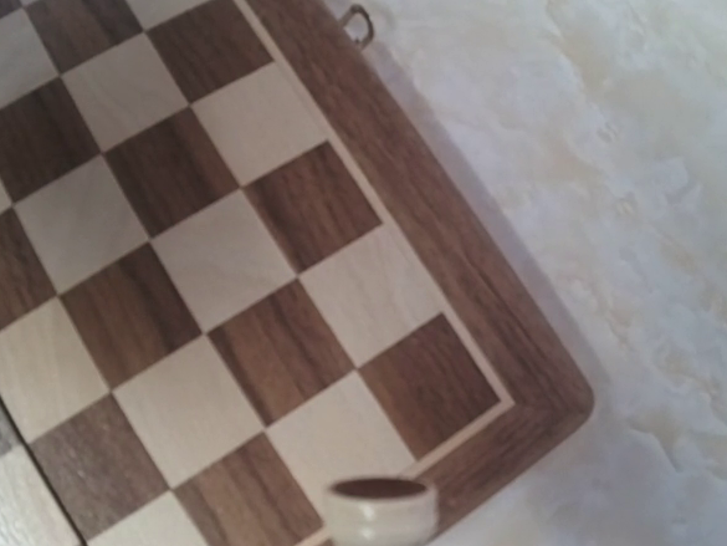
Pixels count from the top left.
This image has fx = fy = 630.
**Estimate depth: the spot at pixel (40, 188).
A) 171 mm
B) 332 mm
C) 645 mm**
A) 171 mm

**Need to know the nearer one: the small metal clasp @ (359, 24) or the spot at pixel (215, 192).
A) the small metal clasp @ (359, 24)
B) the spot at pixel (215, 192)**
B) the spot at pixel (215, 192)

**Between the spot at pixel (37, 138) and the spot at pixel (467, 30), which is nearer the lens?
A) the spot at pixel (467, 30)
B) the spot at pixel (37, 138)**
B) the spot at pixel (37, 138)

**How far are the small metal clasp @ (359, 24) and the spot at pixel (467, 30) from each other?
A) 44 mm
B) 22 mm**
A) 44 mm

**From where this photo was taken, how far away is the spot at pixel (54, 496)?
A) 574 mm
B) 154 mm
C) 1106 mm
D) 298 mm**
B) 154 mm

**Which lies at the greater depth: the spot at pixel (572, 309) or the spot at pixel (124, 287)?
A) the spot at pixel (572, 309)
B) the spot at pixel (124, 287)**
A) the spot at pixel (572, 309)

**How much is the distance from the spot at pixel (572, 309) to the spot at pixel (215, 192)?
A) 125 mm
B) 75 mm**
A) 125 mm

